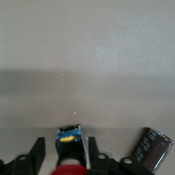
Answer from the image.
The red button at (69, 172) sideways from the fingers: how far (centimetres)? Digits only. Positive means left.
-0.5

